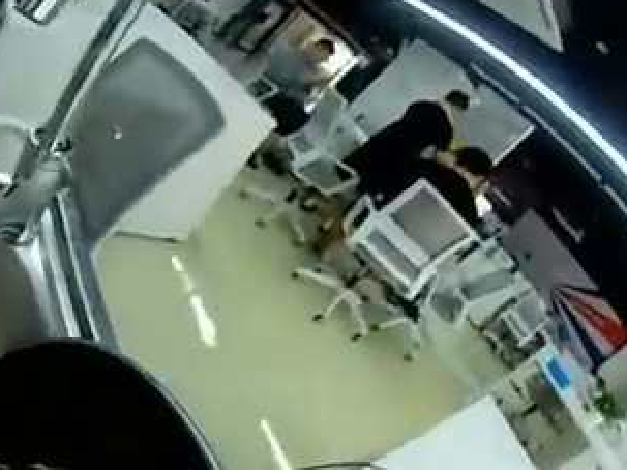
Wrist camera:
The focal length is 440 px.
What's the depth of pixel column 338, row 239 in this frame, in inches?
about 129.9 inches
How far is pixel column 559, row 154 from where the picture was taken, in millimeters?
about 4204 millimeters
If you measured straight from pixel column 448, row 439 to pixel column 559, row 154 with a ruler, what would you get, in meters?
about 4.416 meters
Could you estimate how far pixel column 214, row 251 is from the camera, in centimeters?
about 230.3 centimeters
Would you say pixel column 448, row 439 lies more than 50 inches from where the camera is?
no
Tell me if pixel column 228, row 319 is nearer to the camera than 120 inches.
yes
